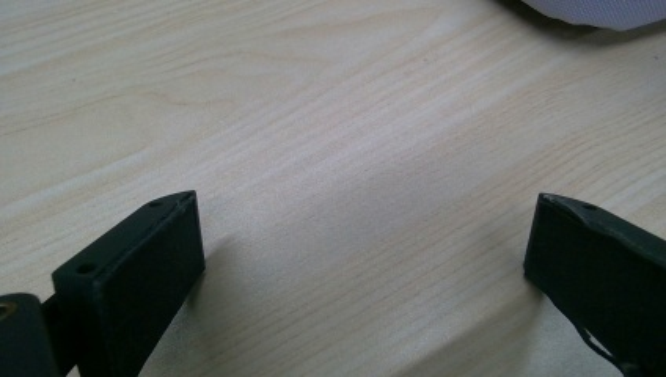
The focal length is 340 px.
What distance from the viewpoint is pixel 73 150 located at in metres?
0.12

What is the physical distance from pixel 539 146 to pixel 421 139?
4.1 cm

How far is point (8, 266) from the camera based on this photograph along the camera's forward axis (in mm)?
103

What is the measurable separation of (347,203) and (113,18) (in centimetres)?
13.5

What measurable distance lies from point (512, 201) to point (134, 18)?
0.560ft

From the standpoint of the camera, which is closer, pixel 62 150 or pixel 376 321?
pixel 376 321

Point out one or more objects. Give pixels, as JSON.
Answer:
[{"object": "case", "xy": [589, 8]}]

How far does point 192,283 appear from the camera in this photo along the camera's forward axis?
85mm

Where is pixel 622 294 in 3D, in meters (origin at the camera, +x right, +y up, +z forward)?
(0.055, -0.020, 0.064)

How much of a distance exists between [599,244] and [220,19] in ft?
0.51

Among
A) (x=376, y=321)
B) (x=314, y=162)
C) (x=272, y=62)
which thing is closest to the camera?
(x=376, y=321)

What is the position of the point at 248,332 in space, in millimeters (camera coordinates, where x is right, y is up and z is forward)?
(-23, -40, 94)

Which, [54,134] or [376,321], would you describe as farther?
[54,134]

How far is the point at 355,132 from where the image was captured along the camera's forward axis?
0.400 ft

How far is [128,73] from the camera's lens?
135mm

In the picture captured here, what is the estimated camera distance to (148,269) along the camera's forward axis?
0.07m

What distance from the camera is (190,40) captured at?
143 millimetres

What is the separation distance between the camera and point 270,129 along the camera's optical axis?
123 millimetres
